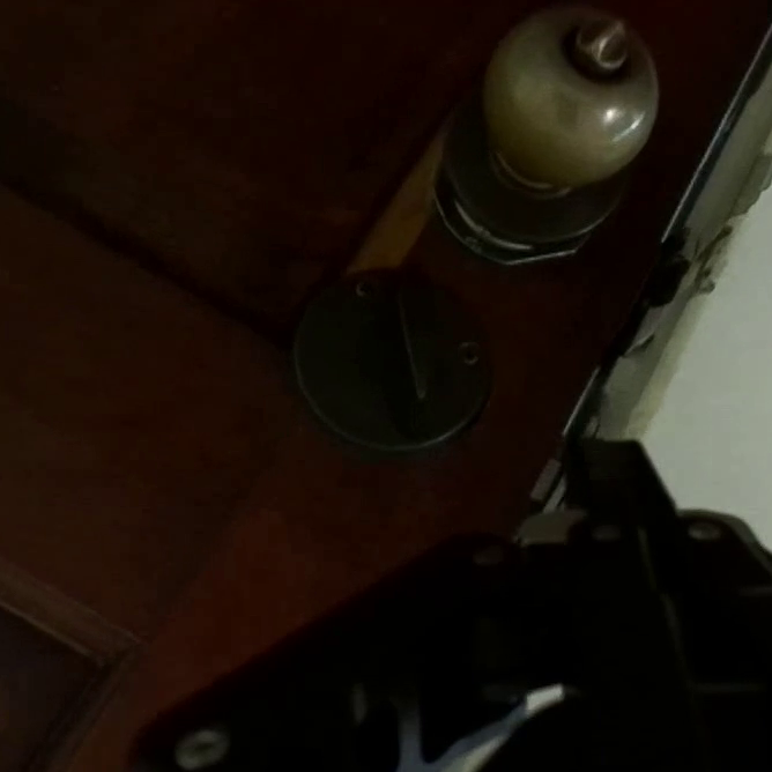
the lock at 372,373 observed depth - 26.4 centimeters
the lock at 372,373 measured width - 5.7 centimeters
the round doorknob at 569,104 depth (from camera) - 24.0 centimeters
